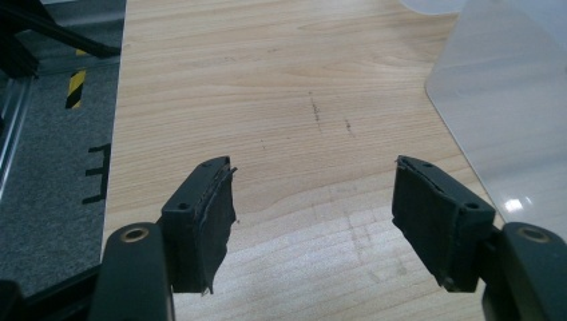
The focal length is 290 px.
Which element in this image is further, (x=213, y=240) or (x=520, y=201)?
(x=520, y=201)

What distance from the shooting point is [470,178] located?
0.629 feet

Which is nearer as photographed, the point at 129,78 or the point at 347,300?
the point at 347,300

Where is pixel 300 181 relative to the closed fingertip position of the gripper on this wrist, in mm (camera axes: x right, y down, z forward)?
(1, 7, 78)

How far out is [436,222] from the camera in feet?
0.260

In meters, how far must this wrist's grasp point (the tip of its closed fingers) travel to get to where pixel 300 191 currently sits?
0.076

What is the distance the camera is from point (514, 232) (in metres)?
0.065

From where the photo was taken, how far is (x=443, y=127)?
213mm

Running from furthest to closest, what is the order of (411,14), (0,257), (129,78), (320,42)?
1. (0,257)
2. (411,14)
3. (320,42)
4. (129,78)

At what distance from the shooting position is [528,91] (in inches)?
5.83

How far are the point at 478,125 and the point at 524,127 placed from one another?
0.030 metres

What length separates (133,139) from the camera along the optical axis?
0.686ft

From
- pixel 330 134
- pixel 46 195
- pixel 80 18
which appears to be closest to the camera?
pixel 330 134

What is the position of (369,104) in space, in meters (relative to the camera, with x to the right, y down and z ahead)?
(0.066, -0.042, 0.224)

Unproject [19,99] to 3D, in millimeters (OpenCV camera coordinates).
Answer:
(-926, -210, 1008)

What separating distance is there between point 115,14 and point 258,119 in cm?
140.1

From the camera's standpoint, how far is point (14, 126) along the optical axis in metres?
0.954

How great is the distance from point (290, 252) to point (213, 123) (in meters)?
0.109

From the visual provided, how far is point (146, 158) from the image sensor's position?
0.660 feet

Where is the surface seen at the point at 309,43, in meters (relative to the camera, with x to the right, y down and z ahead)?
(0.023, -0.105, 0.261)

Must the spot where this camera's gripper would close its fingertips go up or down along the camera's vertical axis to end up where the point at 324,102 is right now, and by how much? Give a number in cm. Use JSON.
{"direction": "up", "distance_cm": 5.2}

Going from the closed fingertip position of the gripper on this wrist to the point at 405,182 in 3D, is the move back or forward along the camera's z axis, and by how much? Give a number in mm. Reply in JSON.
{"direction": "back", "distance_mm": 18}

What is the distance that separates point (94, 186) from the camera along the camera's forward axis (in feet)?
2.776

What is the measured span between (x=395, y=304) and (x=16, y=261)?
0.975 metres

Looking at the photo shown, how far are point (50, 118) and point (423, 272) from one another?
1207 mm

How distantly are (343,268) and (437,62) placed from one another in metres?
0.162

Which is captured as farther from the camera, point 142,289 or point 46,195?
point 46,195
